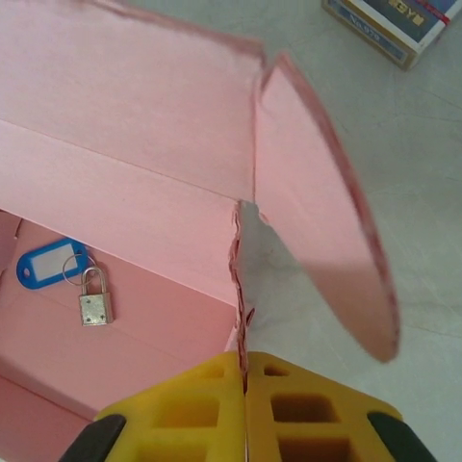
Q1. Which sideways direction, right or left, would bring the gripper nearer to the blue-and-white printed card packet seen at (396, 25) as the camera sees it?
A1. right

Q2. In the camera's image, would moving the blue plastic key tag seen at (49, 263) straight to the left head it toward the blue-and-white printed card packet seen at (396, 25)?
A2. no

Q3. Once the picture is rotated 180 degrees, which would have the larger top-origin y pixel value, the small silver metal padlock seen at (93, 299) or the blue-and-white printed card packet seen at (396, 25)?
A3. the blue-and-white printed card packet

